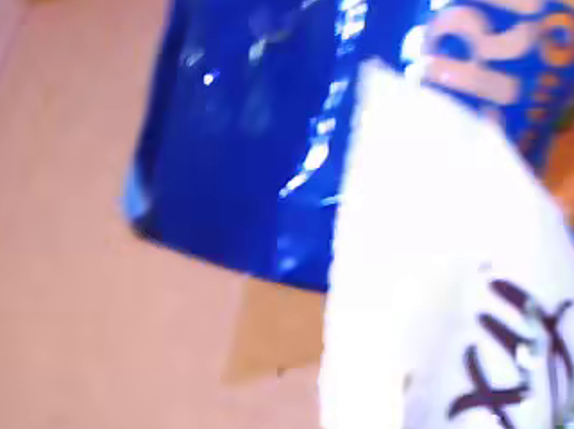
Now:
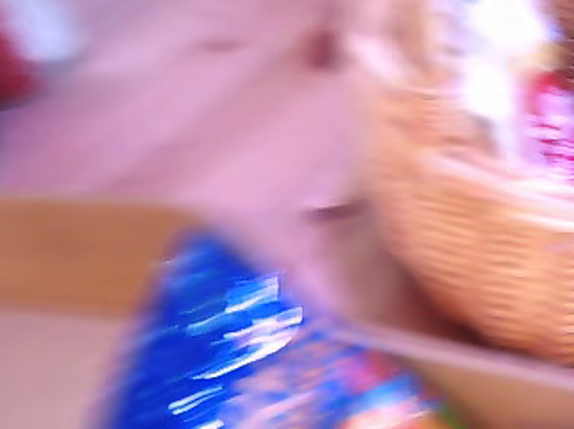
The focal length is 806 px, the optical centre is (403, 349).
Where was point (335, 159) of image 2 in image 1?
out of view
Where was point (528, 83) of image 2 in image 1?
out of view
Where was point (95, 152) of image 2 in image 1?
out of view
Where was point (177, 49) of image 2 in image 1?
out of view
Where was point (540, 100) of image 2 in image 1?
out of view
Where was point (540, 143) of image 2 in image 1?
out of view
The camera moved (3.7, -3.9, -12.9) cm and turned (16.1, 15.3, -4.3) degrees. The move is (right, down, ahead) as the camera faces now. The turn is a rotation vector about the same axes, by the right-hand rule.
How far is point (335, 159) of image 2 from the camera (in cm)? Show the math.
In image 1: out of view, so can't triangulate
Depth by eye ≈ 45.1 cm
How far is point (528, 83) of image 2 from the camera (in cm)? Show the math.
In image 1: out of view, so can't triangulate
Depth by eye ≈ 33.5 cm
